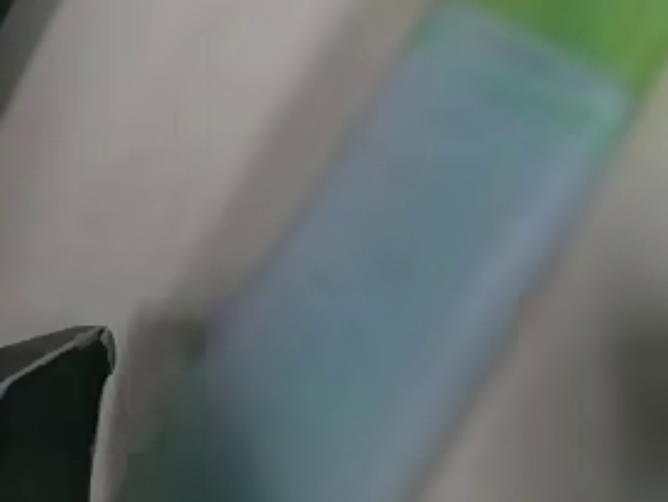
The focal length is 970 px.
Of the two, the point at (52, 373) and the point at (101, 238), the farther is the point at (101, 238).
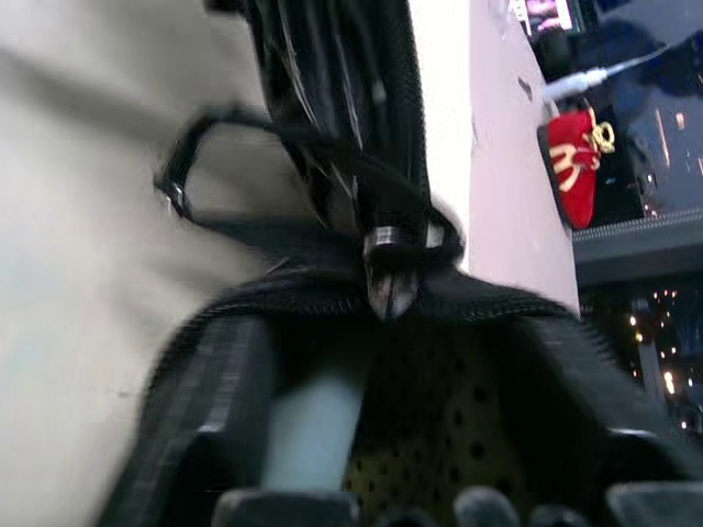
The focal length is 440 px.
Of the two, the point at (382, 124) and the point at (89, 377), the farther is the point at (89, 377).
